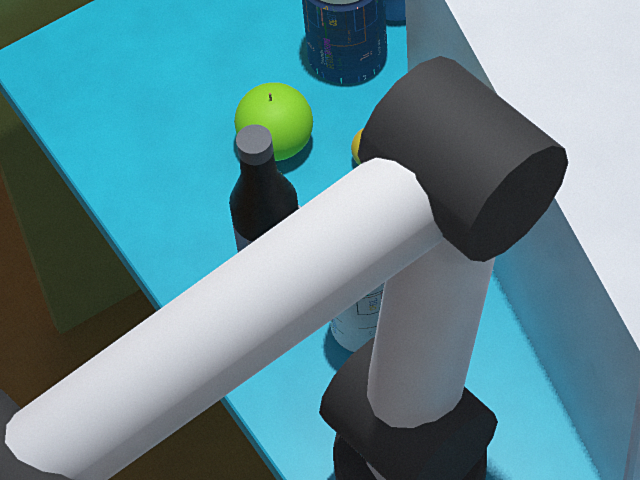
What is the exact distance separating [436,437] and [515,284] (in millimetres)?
236

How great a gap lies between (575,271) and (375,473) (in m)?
0.261

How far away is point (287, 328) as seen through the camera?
54.39 inches

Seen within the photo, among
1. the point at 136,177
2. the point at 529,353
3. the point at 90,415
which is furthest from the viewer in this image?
the point at 136,177

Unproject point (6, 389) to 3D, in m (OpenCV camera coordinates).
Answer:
(-0.397, 0.190, 2.485)

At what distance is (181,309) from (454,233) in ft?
0.664

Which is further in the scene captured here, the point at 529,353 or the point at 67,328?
the point at 67,328

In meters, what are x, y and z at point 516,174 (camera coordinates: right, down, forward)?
(0.134, -0.045, 1.334)

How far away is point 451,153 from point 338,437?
0.433 meters

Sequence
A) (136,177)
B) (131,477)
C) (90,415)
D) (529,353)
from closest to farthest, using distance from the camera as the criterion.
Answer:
(90,415), (529,353), (136,177), (131,477)

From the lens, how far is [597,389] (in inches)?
63.54

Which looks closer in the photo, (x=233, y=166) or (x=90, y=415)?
(x=90, y=415)

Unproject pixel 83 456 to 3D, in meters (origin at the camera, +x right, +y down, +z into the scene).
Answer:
(-0.168, 0.154, 1.394)

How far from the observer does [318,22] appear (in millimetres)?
1872

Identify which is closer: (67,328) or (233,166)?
(233,166)

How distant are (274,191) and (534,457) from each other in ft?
1.073

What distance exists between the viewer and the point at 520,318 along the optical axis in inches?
70.30

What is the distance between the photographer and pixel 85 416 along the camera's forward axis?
1.389 meters

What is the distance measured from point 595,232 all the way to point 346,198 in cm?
24.4

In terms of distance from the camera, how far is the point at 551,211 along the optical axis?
1.560 m

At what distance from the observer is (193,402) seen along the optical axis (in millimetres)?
1395

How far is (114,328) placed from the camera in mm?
2524

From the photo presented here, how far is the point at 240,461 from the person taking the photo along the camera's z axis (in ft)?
7.911
